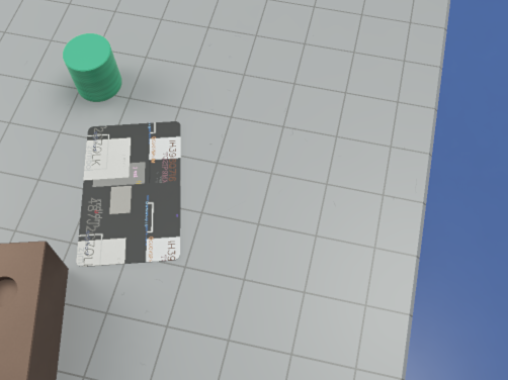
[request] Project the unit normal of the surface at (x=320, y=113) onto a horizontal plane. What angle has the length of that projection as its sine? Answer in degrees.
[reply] 0
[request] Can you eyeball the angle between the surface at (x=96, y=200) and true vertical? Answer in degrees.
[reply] 90
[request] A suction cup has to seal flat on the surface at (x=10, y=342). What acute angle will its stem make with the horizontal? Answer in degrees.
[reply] 90
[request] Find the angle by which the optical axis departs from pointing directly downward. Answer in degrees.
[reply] 26
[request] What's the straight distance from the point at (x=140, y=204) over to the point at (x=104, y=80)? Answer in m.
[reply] 0.077
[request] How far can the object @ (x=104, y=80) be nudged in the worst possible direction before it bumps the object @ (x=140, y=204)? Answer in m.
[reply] 0.017
